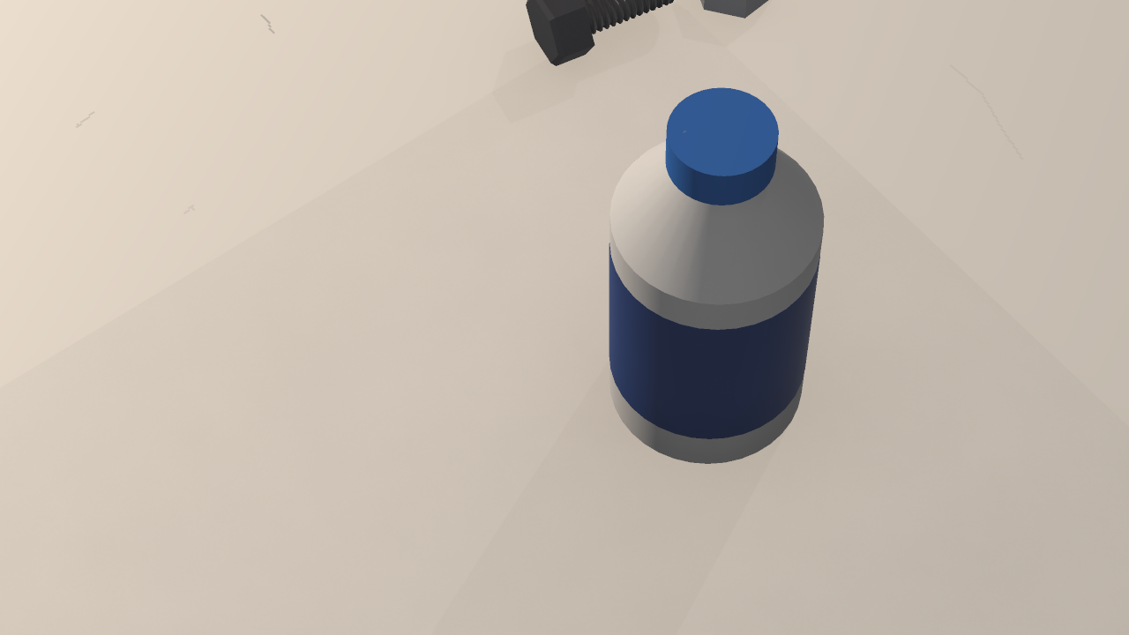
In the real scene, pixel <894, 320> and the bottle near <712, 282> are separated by 4.8 inches, point to point.
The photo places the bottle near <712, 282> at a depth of 24.9 inches.
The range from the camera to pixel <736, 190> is 24.3 inches.
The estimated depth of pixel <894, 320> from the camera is 28.9 inches.
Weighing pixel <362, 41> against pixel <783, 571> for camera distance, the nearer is pixel <783, 571>.
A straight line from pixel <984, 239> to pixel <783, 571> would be 5.5 inches long.
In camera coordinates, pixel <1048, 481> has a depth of 27.6 inches.
